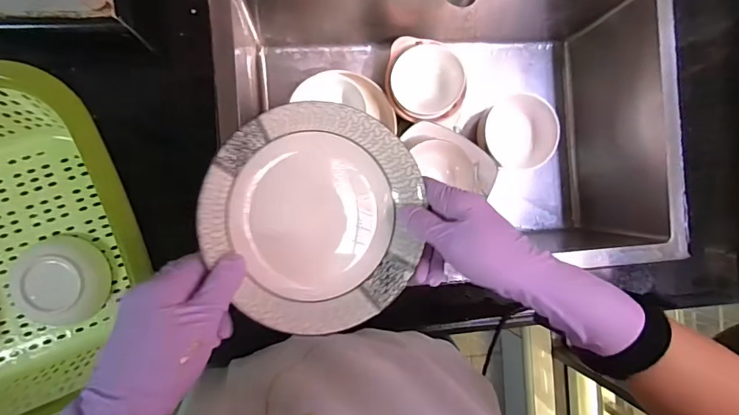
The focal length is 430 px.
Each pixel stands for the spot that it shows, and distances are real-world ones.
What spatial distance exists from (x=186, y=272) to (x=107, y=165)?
5.99 inches

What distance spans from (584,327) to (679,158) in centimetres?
39.9

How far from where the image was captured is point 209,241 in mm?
307

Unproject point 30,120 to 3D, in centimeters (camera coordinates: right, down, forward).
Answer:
(-34.7, -8.9, 44.5)

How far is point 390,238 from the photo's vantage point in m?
0.370

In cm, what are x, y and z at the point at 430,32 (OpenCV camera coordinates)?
(10.2, -29.3, 72.7)

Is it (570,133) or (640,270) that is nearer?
(640,270)

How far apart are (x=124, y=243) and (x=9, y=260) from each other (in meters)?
0.197

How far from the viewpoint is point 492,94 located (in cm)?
75.6

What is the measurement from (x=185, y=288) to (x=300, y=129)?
0.140 meters

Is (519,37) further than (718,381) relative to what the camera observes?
Yes

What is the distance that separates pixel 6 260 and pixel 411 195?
442mm

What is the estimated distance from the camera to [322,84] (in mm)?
609

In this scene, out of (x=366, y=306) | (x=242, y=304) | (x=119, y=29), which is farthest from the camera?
(x=119, y=29)

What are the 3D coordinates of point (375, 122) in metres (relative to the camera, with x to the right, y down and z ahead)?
(0.005, -0.066, 0.339)

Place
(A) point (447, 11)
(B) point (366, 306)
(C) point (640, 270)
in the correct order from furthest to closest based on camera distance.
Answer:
1. (A) point (447, 11)
2. (C) point (640, 270)
3. (B) point (366, 306)

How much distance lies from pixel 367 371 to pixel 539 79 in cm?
62.0

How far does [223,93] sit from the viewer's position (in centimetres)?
50.3

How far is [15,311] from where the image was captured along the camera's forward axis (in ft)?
1.529

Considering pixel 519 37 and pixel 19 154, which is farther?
pixel 519 37

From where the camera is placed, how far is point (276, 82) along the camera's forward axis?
69.0 cm

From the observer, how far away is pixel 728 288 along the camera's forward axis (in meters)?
0.613

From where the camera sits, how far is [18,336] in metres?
0.465
